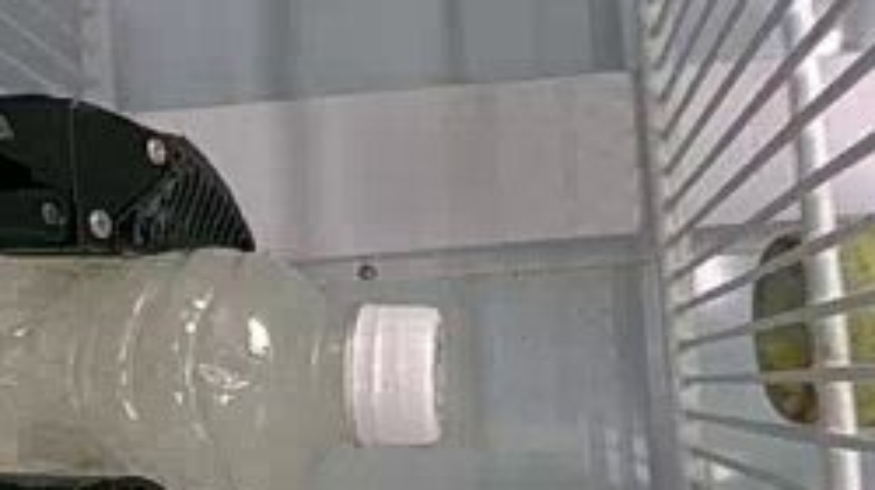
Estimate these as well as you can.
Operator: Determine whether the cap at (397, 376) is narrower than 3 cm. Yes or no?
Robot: Yes.
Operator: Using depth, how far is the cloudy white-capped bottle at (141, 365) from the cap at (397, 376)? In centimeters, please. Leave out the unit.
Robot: 4.7
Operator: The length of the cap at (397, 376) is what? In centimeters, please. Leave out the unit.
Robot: 2.8
